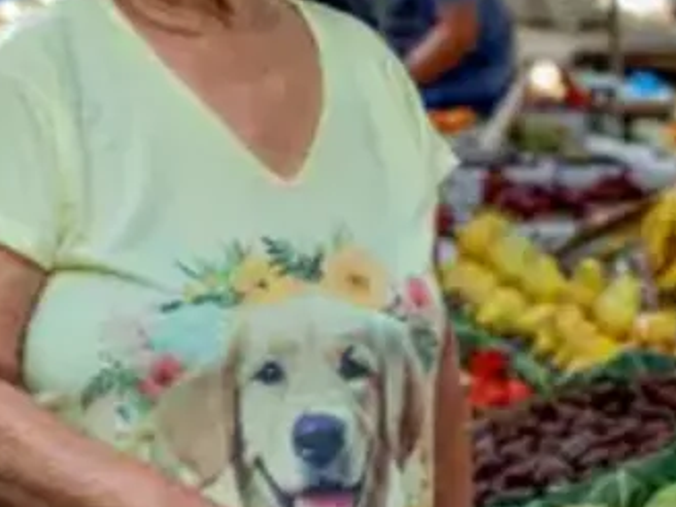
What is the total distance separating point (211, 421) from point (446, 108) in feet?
19.3

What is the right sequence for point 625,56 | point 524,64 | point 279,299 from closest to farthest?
point 279,299 → point 524,64 → point 625,56

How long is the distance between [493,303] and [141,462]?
3562 millimetres

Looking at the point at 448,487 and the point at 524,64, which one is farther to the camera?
the point at 524,64

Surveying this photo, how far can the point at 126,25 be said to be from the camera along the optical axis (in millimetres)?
2246

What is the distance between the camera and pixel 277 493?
218 cm

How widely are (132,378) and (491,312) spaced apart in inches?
139

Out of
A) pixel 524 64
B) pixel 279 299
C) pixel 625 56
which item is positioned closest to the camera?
pixel 279 299

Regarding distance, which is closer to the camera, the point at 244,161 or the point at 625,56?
the point at 244,161

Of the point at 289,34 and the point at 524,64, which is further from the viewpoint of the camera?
the point at 524,64

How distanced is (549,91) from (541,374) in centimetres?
414

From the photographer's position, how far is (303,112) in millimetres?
2269

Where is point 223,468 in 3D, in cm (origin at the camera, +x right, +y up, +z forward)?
(-10, -19, 217)

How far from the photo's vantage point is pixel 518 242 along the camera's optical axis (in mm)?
6102

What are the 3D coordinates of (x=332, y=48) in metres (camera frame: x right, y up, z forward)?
(-0.01, 0.20, 2.36)

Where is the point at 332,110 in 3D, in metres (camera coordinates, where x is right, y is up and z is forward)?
(0.00, 0.14, 2.29)

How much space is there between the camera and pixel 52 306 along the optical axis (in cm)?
214

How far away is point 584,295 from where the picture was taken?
5.63 meters

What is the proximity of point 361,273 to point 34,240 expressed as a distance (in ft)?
1.00

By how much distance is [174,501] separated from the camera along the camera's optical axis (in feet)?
6.92

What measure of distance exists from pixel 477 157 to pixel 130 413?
208 inches

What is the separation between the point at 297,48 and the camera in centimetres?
233

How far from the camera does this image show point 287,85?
228 cm
